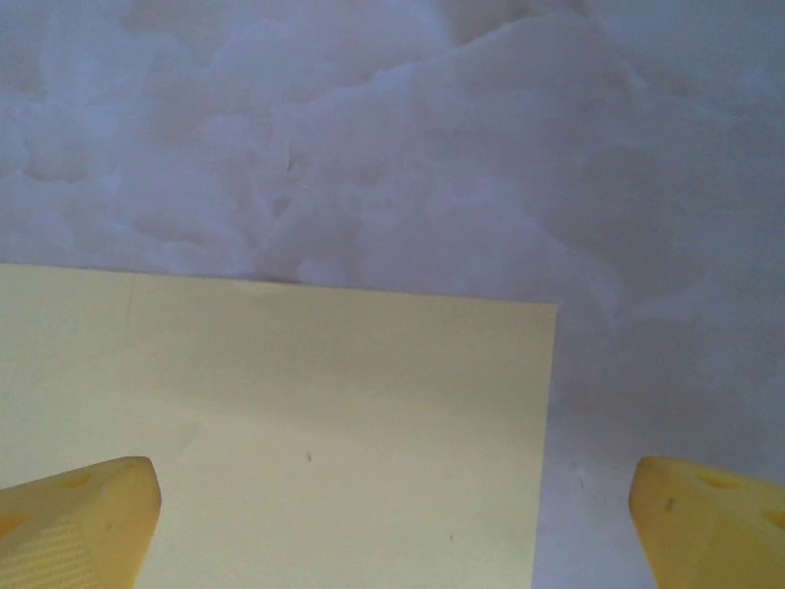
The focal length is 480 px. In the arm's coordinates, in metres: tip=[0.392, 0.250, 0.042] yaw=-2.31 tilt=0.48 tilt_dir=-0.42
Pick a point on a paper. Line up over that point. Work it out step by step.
Paper: pixel (339, 438)
Spot straight below the gripper: (414, 438)
Error right in the image ≈ -0.019 m
Error up in the image ≈ -0.001 m
Image right, in the arm's axes = (cos(yaw), sin(yaw)) = (cos(-2.31), sin(-2.31)) = (-0.674, -0.739)
Image up, in the arm's axes = (-sin(yaw), cos(yaw)) = (0.739, -0.674)
Move = error right · image right + error up · image up = -0.019 · (-0.674, -0.739) + (-0.001) · (0.739, -0.674) = (0.012, 0.015) m
Target = tip + move = (0.392, 0.250) + (0.012, 0.015) = (0.404, 0.265) m
Length of the move = √(0.012² + 0.015²) = 0.019 m
Lined up before moving (within 0.02 m)? 0.019 < 0.02, so yes
